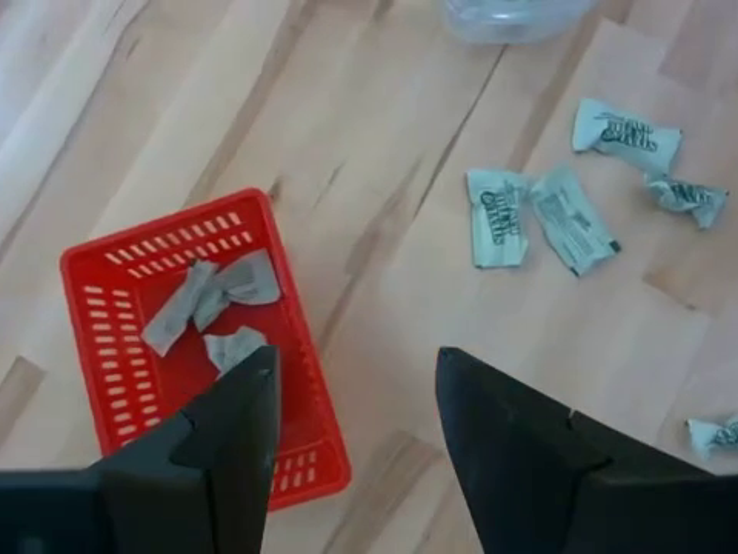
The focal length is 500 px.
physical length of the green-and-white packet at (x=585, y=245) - 2.3 inches
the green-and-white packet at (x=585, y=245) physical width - 1.3 inches
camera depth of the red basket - 11.3 inches
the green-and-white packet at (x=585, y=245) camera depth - 11.3 inches
